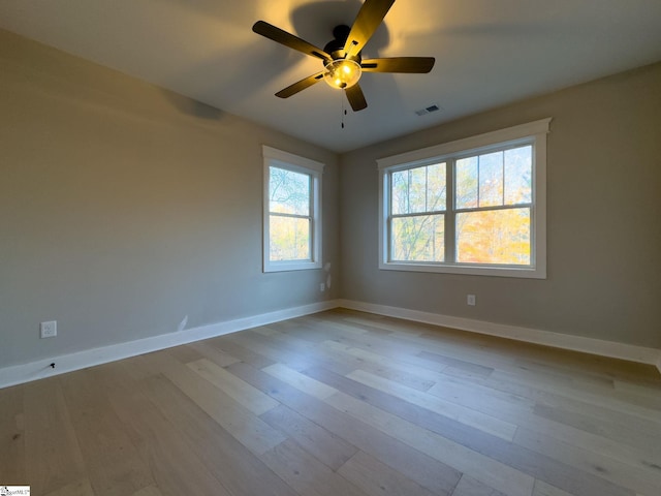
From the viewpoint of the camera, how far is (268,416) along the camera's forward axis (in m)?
1.68

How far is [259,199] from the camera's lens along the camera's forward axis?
11.8 feet

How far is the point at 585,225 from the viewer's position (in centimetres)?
269

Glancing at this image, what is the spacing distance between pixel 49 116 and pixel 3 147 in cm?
39

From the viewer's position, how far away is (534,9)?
6.06 ft

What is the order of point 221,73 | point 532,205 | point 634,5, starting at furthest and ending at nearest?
point 532,205 → point 221,73 → point 634,5

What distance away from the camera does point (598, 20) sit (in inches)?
75.5

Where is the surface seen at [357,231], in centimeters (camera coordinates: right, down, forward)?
(44, -26, 452)

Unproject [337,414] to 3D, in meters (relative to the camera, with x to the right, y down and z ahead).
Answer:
(0.04, 1.02, 1.70)

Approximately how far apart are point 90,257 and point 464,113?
412 cm

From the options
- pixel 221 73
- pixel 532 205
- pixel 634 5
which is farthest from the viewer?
pixel 532 205

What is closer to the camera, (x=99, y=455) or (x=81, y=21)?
(x=99, y=455)

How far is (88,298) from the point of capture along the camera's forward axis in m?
2.40

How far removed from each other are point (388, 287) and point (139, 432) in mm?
3256

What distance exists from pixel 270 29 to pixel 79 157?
78.5 inches

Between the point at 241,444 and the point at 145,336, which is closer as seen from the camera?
the point at 241,444

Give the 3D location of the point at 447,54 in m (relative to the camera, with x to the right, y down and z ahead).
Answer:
(0.96, -1.59, 2.29)

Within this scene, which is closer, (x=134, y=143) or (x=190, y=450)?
(x=190, y=450)

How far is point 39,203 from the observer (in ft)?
7.17

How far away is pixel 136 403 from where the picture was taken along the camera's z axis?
1826 mm

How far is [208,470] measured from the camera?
1.28 meters

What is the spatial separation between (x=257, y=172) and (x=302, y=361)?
2374mm

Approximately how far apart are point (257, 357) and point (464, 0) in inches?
123
